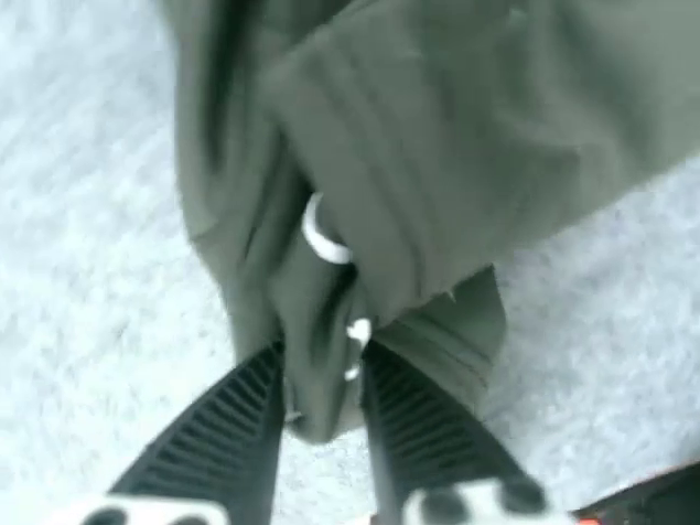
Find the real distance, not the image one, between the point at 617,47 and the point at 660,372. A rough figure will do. ~6 in
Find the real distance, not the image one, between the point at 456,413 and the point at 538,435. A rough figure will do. ~6 in
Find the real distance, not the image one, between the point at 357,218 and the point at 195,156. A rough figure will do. ~2 in
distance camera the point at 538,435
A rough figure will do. Roughly 9 in.
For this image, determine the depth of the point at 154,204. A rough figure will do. 7 in.
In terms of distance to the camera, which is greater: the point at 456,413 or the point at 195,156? I think the point at 195,156.
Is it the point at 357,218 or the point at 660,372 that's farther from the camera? The point at 660,372 lies farther out.
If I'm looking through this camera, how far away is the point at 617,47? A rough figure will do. Roughly 5 in.
